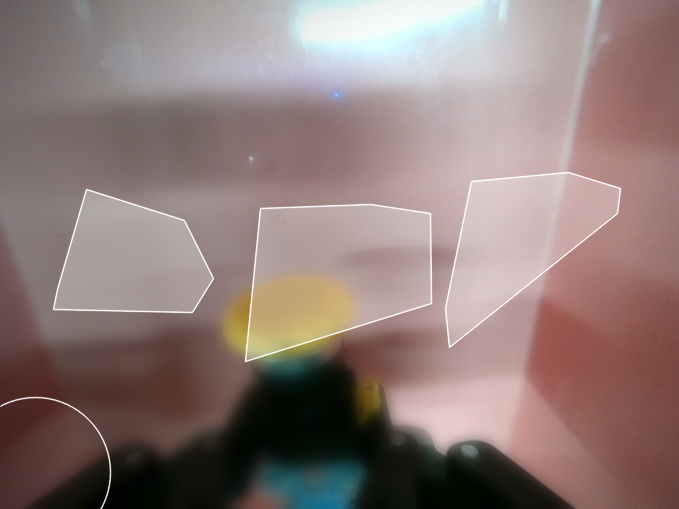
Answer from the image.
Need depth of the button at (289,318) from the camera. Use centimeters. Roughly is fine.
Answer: I'd say 12cm.
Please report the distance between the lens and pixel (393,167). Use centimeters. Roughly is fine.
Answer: I'd say 15cm.
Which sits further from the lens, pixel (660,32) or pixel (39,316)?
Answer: It's pixel (39,316).
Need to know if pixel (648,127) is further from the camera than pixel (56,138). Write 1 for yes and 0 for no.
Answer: 0
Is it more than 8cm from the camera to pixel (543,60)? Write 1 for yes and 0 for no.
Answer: 1
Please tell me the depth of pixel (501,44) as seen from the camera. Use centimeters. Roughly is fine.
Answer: Looks like 13cm.
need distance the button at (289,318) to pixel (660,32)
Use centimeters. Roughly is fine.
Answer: approx 12cm
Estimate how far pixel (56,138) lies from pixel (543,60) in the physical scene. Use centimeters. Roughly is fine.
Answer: Just about 17cm.
